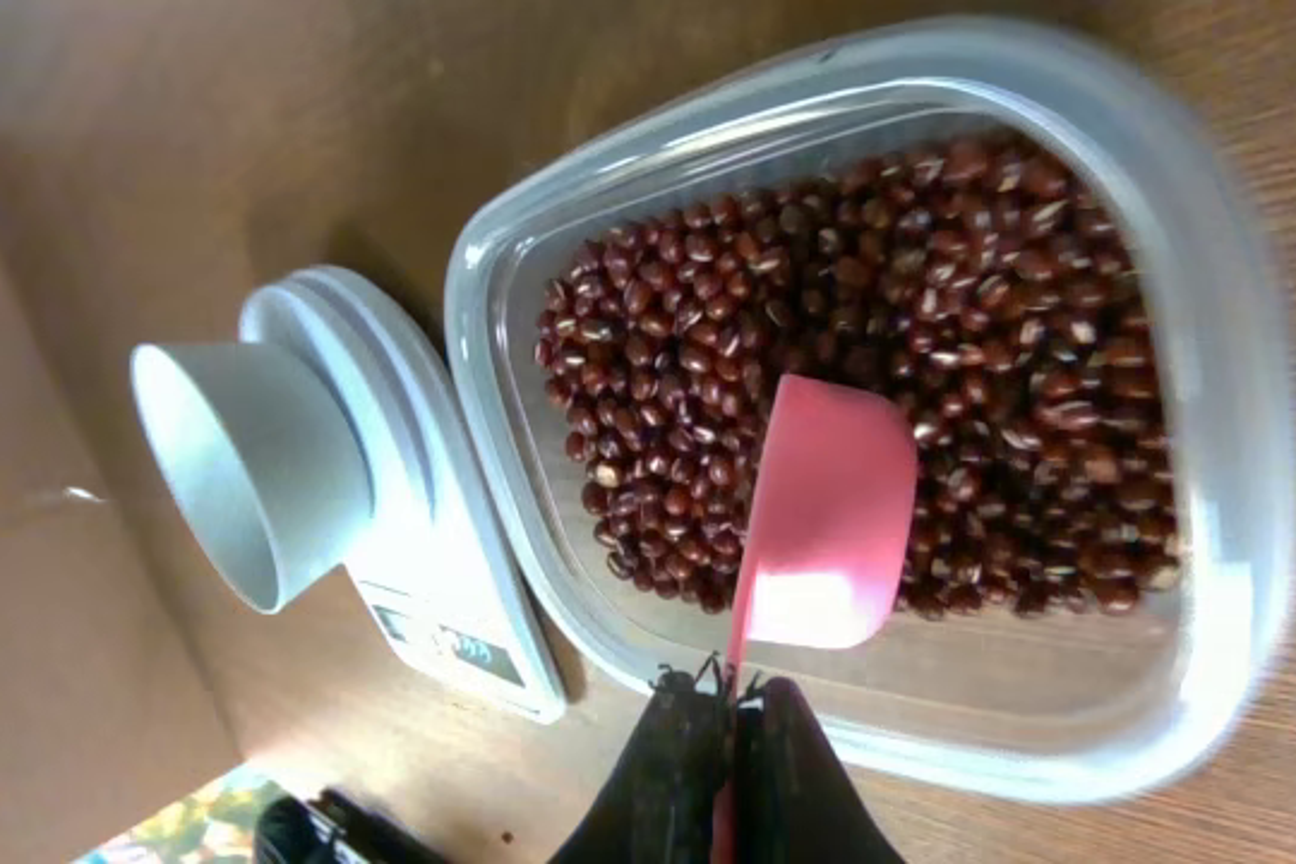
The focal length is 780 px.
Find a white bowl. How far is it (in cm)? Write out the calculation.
Position in the image: (253, 442)
Edges: (203, 344), (319, 576)
Size in the image = √((319 − 203)² + (576 − 344)²) = 259 px
Real size ≈ 10.1 cm
Distance from the camera = focal length × real size / size in the image = 780 × 10.1 / 259 = 30.4 cm
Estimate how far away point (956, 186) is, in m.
0.133
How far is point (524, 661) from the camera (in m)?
0.347
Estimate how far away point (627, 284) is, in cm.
16.9
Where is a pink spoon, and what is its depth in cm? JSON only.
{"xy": [855, 440], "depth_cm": 13.2}
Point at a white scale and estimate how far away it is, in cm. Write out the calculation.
Position in the image: (428, 562)
Edges: (303, 268), (506, 706)
Size in the image = √((506 − 303)² + (706 − 268)²) = 483 px
Real size ≈ 22.4 cm
Distance from the camera = focal length × real size / size in the image = 780 × 22.4 / 483 = 36.2 cm
